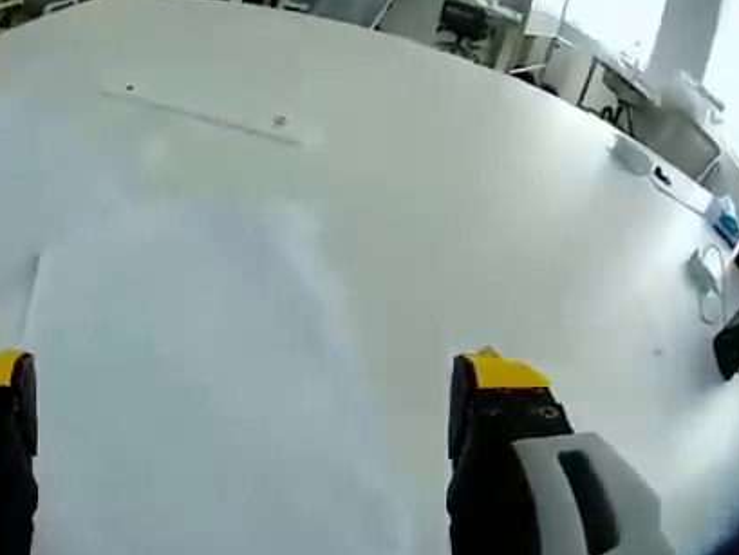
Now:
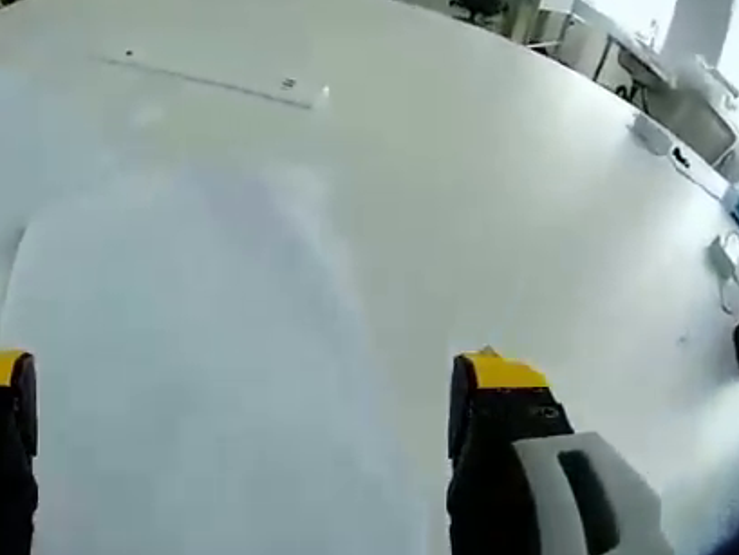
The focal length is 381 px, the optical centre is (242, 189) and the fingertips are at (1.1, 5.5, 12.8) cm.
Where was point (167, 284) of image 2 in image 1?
[170, 311]
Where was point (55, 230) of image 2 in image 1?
[63, 259]
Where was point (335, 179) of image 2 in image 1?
[324, 215]
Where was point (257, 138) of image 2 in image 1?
[251, 174]
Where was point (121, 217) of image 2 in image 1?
[127, 248]
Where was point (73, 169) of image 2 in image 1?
[80, 200]
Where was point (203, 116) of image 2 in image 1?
[200, 152]
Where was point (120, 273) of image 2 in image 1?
[127, 301]
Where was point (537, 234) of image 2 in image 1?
[518, 260]
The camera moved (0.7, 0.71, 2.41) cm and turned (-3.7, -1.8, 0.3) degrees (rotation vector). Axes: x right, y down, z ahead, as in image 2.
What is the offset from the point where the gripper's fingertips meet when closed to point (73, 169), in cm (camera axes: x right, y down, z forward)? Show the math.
In image 1: (80, 200)
Lens distortion: too large to triangulate
Depth by eye ≈ 27.4 cm
Right of the camera ≈ -13.1 cm
Down from the camera ≈ -1.6 cm
From the fingertips = (right, down, depth) - fingertips = (-13.1, -1.6, 27.4) - (1.1, 5.5, 12.8) = (-14.2, -7.1, 14.6) cm
Would the fingertips close on that exact spot? no
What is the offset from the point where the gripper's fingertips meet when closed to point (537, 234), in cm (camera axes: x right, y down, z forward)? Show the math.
In image 1: (518, 260)
Lens distortion: too large to triangulate
Depth by eye ≈ 24.3 cm
Right of the camera ≈ 24.2 cm
Down from the camera ≈ 3.7 cm
From the fingertips = (right, down, depth) - fingertips = (24.2, 3.7, 24.3) - (1.1, 5.5, 12.8) = (23.1, -1.8, 11.5) cm
Would the fingertips close on that exact spot? no
